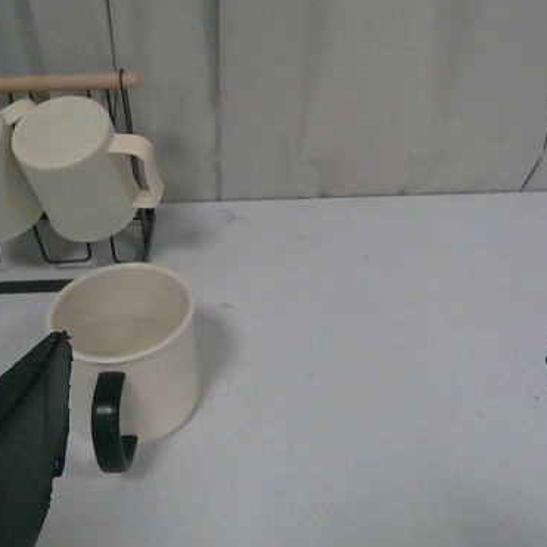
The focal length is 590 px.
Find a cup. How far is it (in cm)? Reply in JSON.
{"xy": [126, 314], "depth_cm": 43.5}
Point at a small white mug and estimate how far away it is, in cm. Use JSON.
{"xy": [72, 158], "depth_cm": 42.5}
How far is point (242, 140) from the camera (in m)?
0.601
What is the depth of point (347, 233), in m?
0.599
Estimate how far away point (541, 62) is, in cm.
54.9
